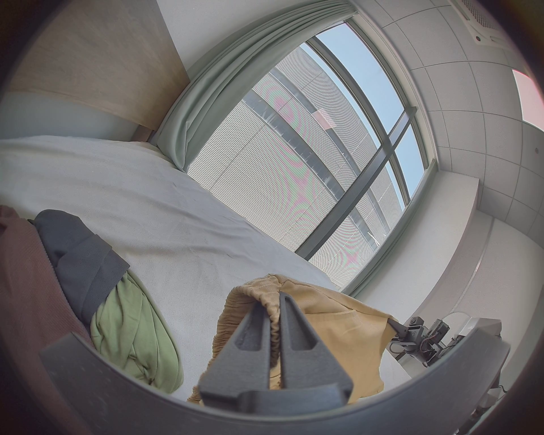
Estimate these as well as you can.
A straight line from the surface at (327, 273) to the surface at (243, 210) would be 47.0 inches long.
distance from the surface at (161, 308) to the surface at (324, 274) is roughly 60.1 inches
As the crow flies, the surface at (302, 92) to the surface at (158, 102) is 41.2 inches.
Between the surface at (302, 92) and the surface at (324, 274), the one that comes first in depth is the surface at (302, 92).
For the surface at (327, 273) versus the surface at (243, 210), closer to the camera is the surface at (243, 210).
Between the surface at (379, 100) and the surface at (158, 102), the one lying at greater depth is the surface at (379, 100).
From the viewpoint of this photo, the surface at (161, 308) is 6.4 inches away.
